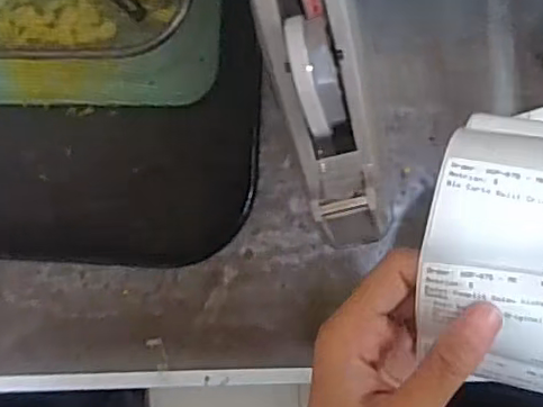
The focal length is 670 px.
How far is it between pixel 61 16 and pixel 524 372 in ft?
1.563

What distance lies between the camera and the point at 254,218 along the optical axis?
1.817 feet

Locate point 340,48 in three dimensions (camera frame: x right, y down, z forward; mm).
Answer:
(48, -104, 466)

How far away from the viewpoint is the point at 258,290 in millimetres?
550

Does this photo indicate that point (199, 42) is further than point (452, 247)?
Yes

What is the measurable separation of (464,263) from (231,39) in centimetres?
36.5

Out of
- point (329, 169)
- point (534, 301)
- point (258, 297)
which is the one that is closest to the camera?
point (534, 301)

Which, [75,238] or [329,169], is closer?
[329,169]

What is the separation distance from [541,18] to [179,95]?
0.291m

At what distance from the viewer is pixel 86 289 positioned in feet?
1.883

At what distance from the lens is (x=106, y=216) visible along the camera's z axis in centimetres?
58.1

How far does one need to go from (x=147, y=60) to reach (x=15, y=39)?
0.114m

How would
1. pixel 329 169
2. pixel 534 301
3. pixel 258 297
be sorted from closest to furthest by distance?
pixel 534 301, pixel 329 169, pixel 258 297

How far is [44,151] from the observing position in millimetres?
598

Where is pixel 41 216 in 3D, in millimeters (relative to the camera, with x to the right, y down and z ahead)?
(-195, 13, 593)

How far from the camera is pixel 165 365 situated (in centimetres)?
55.5

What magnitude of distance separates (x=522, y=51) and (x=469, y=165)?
325 millimetres

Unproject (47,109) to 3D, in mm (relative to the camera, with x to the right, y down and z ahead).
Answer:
(-188, -78, 595)

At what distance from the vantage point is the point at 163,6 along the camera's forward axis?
56.7cm

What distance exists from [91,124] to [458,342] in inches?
16.90

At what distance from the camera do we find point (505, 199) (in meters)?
0.231

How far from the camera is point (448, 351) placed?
0.239 meters

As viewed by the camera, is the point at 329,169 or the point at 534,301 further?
the point at 329,169
